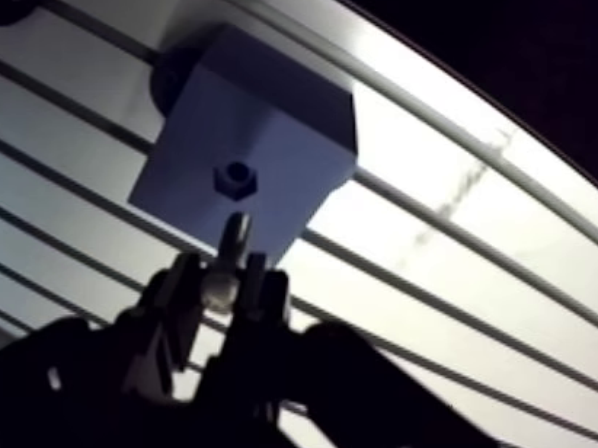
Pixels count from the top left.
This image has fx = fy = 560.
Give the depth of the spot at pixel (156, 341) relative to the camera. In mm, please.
130 mm
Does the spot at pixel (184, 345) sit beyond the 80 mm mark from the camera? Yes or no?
yes
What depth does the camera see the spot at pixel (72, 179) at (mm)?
320 mm
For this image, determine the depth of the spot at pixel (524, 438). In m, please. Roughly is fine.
0.44 m
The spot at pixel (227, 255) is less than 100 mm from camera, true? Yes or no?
no
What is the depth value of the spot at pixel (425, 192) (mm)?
309 mm
